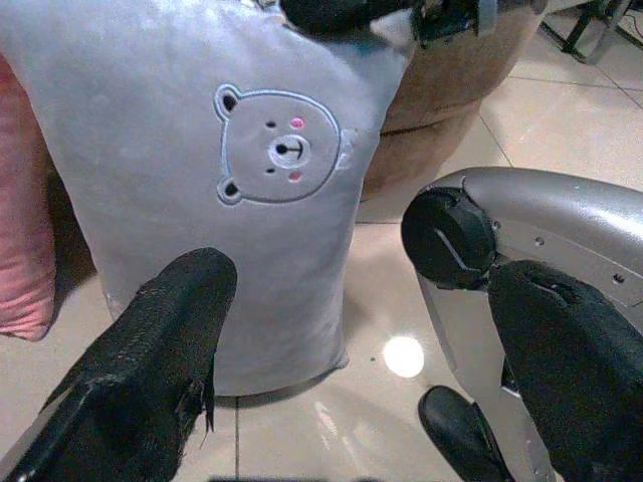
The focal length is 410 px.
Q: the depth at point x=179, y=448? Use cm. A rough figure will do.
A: 7
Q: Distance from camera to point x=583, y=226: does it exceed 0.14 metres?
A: Yep
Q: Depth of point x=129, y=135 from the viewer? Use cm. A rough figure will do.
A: 26
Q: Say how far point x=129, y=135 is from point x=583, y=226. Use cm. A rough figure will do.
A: 29
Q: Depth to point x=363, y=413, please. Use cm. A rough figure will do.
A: 58
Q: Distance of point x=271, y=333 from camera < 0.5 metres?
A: Yep
